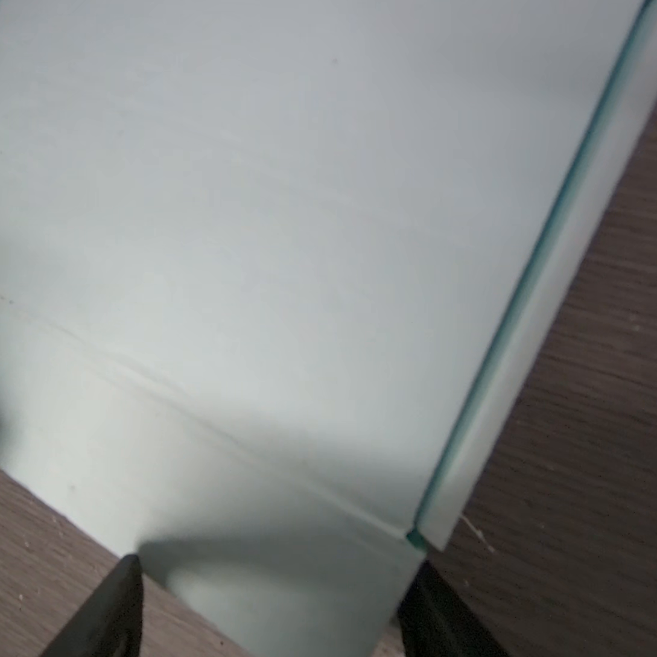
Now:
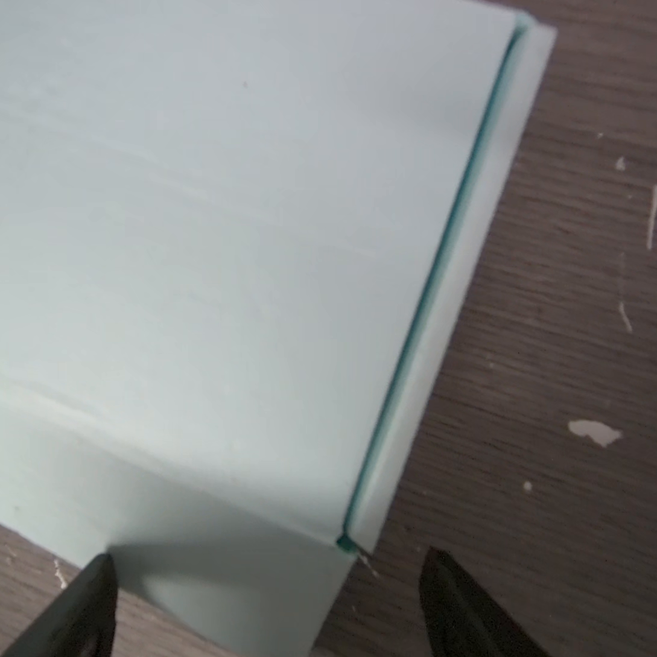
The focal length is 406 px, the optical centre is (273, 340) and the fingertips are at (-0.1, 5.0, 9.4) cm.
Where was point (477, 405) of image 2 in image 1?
[617, 373]
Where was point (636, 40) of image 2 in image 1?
out of view
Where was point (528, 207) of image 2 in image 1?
out of view
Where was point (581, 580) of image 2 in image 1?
out of view
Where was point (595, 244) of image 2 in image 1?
out of view
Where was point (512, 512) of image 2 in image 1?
out of view
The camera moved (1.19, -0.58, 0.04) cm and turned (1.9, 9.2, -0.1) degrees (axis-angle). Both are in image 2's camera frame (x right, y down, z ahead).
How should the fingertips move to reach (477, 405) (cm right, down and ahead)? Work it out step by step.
In image 1: (617, 373)
Lens distortion: small
With the camera's turn undone = (617, 373) rotated by (-1.9, -9.2, 0.1) degrees = (518, 383)
Parallax in x = 518 - 477 = 41 px
Pixels from centre = 518 - 273 = 245 px
Depth = (focal length * move right - pixels from centre * move ahead) / parallax = (406 * 1.19 - 245 * 0.04) / 41 = (483.14 - 9.8) / 41 = 473.34 / 41 = 11.5 cm
Right of the camera = (x - centre x) * depth / focal length = (477 - 273) * 11.5 / 406 = 5.8 cm
Down from the camera = (y - centre y) * depth / focal length = (405 - 340) * 11.5 / 406 = 1.8 cm
Offset = (right, down, depth) - fingertips = (5.8, 1.8, 11.5) - (-0.1, 5.0, 9.4) = (5.9, -3.2, 2.1) cm
Between the fingers? no
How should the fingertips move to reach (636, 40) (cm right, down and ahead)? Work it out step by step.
In image 1: out of view, so can't triangulate
Depth: about 11.3 cm
Right of the camera: about 10.2 cm
Down from the camera: about -7.8 cm
Offset = (right, down, depth) - fingertips = (10.2, -7.8, 11.3) - (-0.1, 5.0, 9.4) = (10.3, -12.8, 1.9) cm
Between the fingers? no
